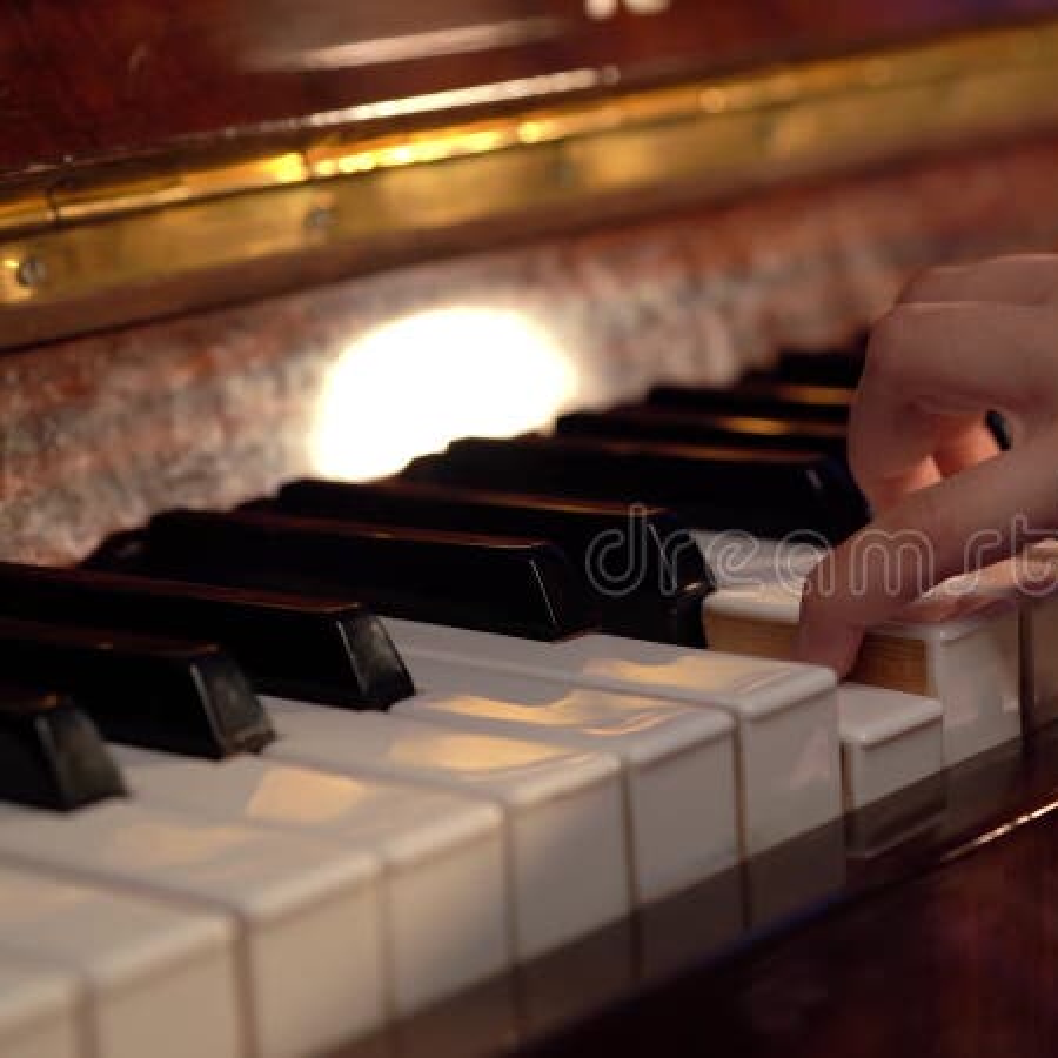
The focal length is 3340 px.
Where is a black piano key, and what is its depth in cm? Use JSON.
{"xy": [372, 567], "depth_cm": 51.3}
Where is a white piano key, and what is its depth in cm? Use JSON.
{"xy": [697, 680], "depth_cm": 46.2}
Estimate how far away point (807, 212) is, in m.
0.69
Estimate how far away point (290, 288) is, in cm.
57.6
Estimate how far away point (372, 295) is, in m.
0.60
